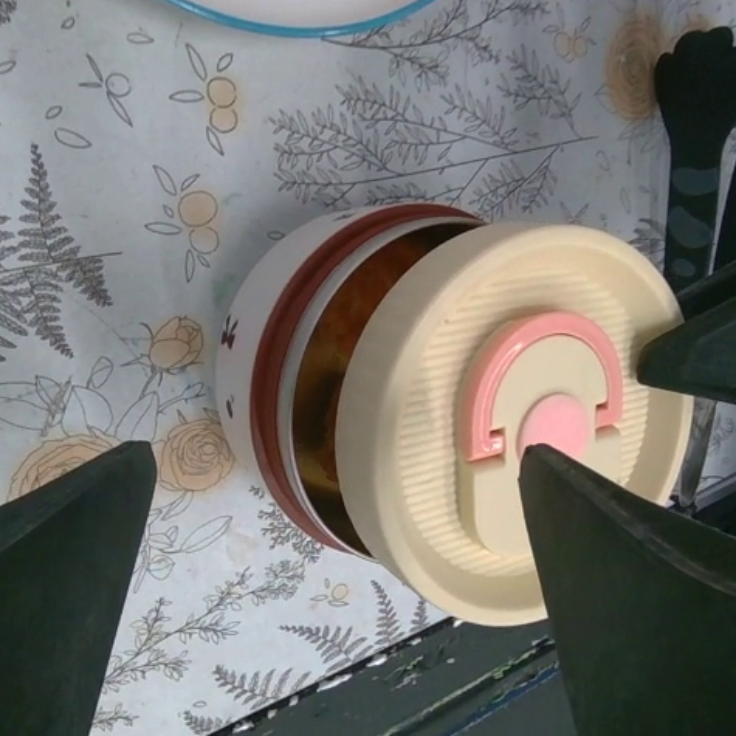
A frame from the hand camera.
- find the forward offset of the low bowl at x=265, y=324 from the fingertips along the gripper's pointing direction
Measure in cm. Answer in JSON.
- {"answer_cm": 4.9}
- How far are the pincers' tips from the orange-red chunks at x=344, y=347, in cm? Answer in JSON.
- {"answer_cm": 3.8}
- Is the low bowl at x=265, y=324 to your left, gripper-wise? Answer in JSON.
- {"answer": true}
